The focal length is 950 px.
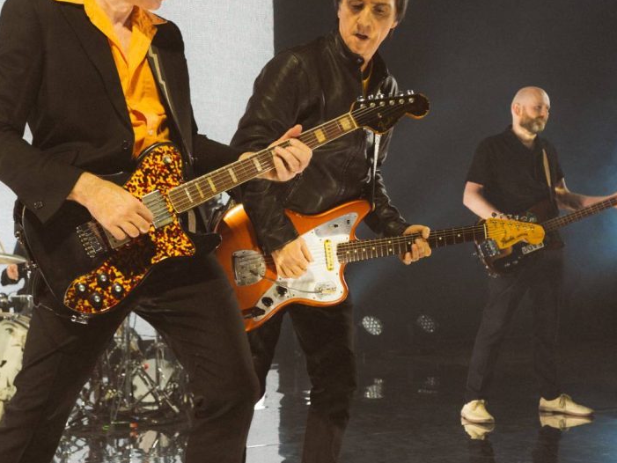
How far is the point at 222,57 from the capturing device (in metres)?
8.43

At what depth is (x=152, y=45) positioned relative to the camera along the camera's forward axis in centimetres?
250

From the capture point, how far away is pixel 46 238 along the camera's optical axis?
2258mm

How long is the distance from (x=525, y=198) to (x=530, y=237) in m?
1.01

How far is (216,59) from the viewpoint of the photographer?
840 cm

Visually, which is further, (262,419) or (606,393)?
(606,393)

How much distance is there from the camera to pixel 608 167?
11.8 metres

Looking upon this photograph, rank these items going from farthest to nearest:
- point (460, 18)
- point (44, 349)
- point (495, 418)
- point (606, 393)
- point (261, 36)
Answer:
1. point (460, 18)
2. point (261, 36)
3. point (606, 393)
4. point (495, 418)
5. point (44, 349)

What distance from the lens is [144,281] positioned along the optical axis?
7.68ft

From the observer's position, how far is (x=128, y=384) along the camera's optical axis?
587 centimetres

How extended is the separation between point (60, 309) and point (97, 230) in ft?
0.70

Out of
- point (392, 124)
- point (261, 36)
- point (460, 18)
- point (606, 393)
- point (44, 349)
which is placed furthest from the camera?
point (460, 18)

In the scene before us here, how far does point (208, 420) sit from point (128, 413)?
3.57 m

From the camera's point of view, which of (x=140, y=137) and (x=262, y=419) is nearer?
(x=140, y=137)

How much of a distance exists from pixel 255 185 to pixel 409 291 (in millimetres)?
7587

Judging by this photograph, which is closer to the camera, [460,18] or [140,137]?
[140,137]

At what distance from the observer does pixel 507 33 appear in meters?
11.0

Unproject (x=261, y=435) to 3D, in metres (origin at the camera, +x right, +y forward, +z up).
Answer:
(-0.27, 5.42, -1.16)

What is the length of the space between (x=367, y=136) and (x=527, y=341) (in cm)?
818

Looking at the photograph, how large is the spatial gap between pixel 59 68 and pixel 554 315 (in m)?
4.25

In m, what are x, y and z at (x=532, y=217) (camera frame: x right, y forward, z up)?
(1.17, 5.18, 0.07)

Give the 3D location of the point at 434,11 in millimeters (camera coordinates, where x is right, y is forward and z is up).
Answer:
(1337, 10458, 2365)

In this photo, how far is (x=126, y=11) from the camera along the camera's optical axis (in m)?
2.47
